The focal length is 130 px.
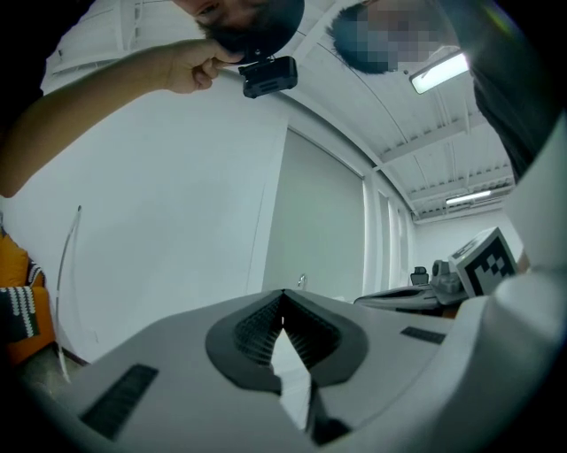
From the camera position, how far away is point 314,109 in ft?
3.79

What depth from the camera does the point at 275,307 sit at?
0.09m

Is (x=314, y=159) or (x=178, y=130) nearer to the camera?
(x=178, y=130)

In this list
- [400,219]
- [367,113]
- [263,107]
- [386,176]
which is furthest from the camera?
[400,219]

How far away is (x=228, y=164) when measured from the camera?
0.77 metres

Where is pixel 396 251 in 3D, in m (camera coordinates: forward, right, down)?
(2.142, 2.236, 0.514)

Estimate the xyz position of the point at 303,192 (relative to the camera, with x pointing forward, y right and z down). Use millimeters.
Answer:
(1252, 197, -321)

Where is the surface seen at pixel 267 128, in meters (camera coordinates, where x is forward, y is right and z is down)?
(0.985, -0.127, -0.827)

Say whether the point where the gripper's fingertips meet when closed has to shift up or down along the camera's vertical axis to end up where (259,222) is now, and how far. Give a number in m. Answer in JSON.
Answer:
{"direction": "up", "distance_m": 0.073}

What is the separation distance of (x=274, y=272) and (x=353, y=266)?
3.578 ft

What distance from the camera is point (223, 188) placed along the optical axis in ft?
2.43

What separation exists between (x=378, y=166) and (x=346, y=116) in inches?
39.89

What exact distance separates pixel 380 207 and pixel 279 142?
7.136ft

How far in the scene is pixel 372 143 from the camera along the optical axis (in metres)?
1.60

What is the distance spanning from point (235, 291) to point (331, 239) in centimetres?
107.3

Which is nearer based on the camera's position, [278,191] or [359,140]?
[278,191]

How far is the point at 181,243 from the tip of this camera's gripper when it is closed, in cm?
70.8

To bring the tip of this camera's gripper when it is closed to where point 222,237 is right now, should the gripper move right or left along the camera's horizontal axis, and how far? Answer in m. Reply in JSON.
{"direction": "left", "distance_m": 0.339}

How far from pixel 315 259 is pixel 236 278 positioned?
2.524 ft

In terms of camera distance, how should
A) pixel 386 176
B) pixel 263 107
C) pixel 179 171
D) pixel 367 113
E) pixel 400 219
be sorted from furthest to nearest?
pixel 400 219 → pixel 386 176 → pixel 367 113 → pixel 263 107 → pixel 179 171

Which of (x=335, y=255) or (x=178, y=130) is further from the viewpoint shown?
(x=335, y=255)

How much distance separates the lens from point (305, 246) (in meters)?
1.17

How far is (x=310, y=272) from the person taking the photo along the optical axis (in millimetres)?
1165

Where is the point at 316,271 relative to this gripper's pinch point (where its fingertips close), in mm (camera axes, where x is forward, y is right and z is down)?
(1096, 312, 378)

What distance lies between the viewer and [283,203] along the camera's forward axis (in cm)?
111.3

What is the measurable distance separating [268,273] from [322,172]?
1.23 m

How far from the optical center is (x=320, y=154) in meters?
1.50
